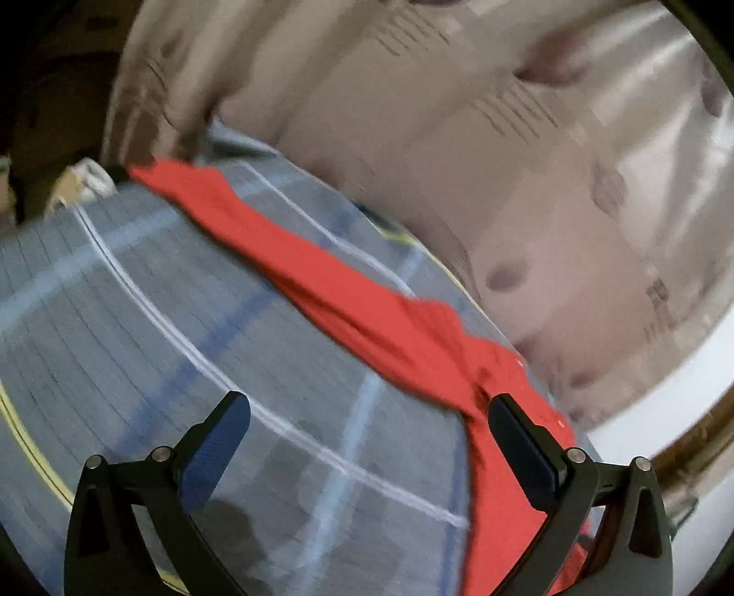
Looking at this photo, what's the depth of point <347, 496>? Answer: Close to 6.3 inches.
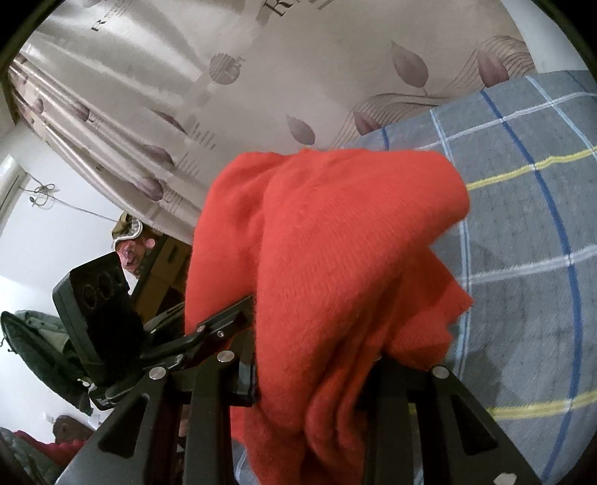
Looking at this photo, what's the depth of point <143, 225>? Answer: Close to 42.3 inches.
